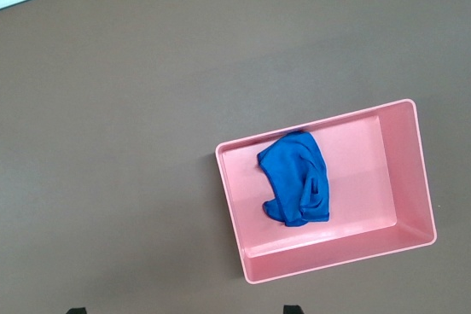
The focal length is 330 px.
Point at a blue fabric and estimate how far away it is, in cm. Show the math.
Position in the image: (292, 163)
Edge pixels: (269, 181), (326, 175)
Size in the image = sqrt((326 - 269)**2 + (181 - 175)**2) = 57 px
Actual size ~ 10.3 cm
Depth = focal length * actual size / size in the image = 330 * 10.3 / 57 = 59.6 cm
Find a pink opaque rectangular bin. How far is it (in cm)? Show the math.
Position in the image: (371, 146)
Edge pixels: (231, 216), (425, 170)
Size in the image = sqrt((425 - 231)**2 + (216 - 170)**2) = 199 px
Actual size ~ 33.5 cm
Depth = focal length * actual size / size in the image = 330 * 33.5 / 199 = 55.6 cm
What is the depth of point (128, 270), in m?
0.663
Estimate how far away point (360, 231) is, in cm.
63.9
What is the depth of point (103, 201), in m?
0.646
